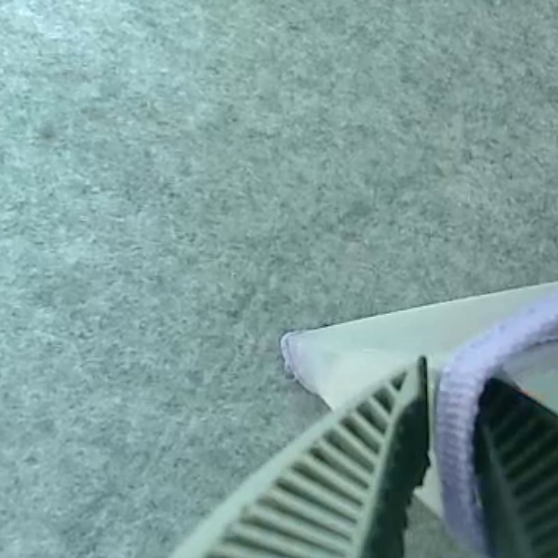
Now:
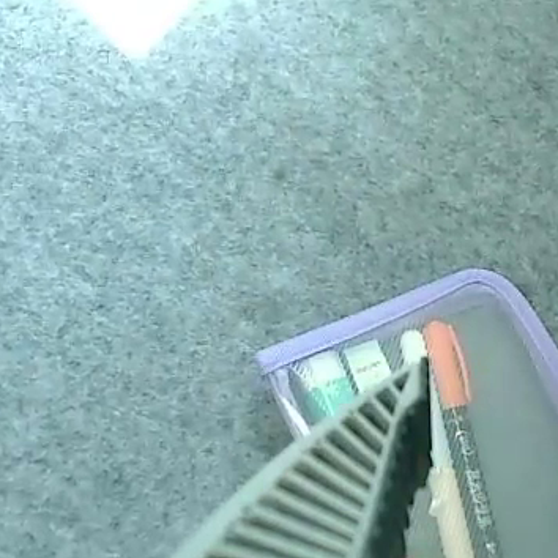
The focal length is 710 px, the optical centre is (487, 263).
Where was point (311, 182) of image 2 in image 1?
[88, 135]
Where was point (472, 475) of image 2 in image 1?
hidden
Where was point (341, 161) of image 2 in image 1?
[119, 105]
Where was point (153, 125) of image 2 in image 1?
out of view
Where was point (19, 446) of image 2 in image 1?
out of view
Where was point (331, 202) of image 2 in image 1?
[118, 154]
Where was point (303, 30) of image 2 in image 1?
out of view
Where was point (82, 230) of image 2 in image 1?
out of view
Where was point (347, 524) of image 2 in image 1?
on the gripper
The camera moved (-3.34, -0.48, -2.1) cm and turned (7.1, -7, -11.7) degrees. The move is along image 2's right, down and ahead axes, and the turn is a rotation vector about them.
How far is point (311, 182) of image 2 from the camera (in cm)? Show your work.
In image 1: (88, 135)
Lens distortion: small
With the camera's turn undone = (88, 135) rotated by (-7.1, 7, 11.7) degrees = (224, 165)
Shift in x = 224 - 311 = -87 px
Pixels from centre = 224 - 487 = -263 px
Depth = (focal length × move right - pixels from centre × move ahead) / shift = (710 × (-3.34) - (-263) × (-2.1)) / (-87) = (-2371.4 - 552.3) / (-87) = -2923.7 / (-87) = 33.6 cm
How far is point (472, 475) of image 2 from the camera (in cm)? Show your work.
In image 1: hidden, so can't triangulate
Depth ≈ 31.5 cm
